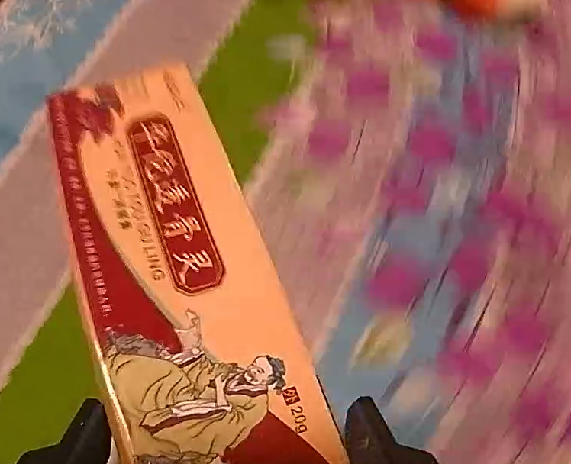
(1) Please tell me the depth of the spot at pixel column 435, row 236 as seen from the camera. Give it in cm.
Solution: 17.9 centimeters
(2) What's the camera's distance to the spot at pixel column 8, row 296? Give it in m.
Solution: 0.164 meters
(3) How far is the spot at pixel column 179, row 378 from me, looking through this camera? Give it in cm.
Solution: 11.3 centimeters
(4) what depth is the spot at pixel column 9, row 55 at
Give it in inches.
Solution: 8.8 inches
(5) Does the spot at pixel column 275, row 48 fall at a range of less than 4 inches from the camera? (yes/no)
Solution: No
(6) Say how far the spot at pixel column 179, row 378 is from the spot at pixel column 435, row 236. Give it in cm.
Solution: 11.4 centimeters
